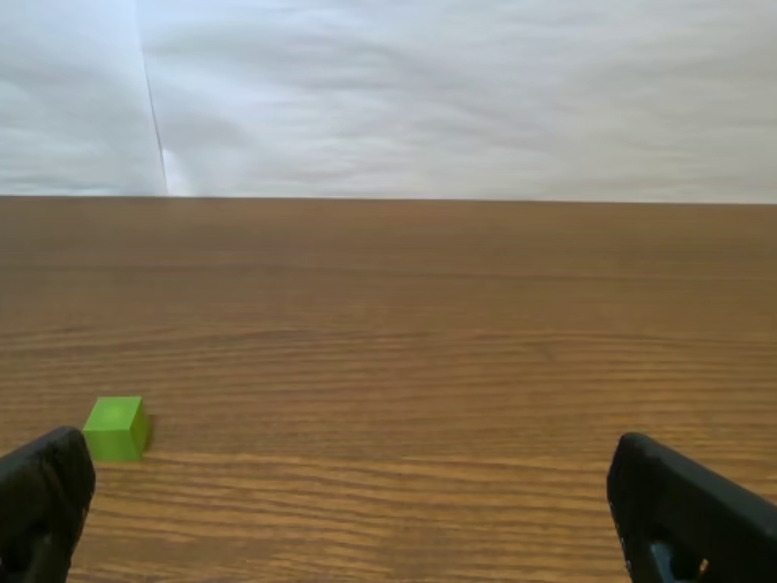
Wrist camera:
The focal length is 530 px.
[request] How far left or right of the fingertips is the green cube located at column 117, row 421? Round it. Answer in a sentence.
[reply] The lateral offset of the green cube located at column 117, row 421 from the gripper fingertips is 14 centimeters left.
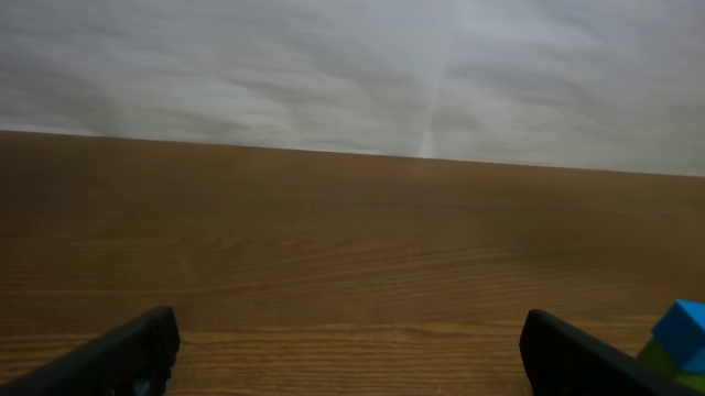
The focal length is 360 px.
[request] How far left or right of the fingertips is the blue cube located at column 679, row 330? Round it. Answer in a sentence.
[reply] The lateral offset of the blue cube located at column 679, row 330 from the gripper fingertips is 19 centimeters right.
